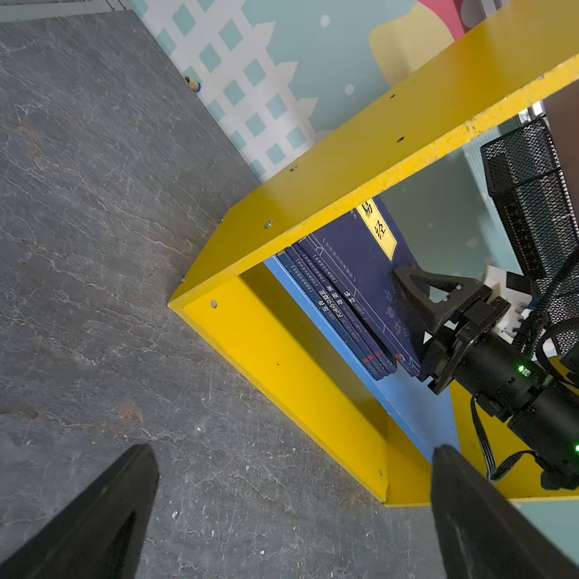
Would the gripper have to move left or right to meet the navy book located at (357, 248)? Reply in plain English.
right
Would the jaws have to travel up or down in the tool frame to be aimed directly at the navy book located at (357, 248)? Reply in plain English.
Move the gripper down.
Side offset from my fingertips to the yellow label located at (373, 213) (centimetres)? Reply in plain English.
About 9.7 cm right.
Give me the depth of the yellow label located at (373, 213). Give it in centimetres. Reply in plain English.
I'd say 36.2 cm.
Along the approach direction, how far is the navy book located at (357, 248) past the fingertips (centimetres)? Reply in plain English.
23.7 cm forward.
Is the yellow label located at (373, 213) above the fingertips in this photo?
Yes.
